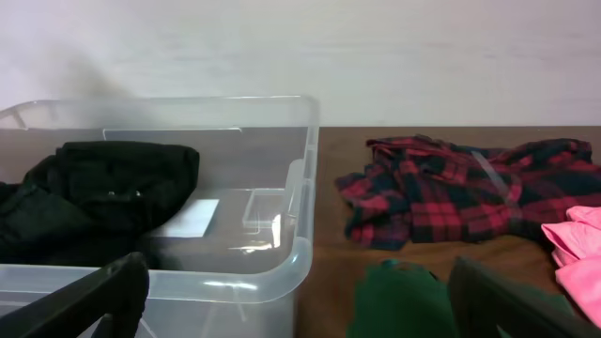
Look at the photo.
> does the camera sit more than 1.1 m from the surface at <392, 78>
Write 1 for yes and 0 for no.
0
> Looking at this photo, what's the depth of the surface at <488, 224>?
approx. 0.309 m
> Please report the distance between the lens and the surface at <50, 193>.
approx. 0.299 m
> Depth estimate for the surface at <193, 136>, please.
approx. 0.390 m
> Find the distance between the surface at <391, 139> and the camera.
approx. 0.456 m
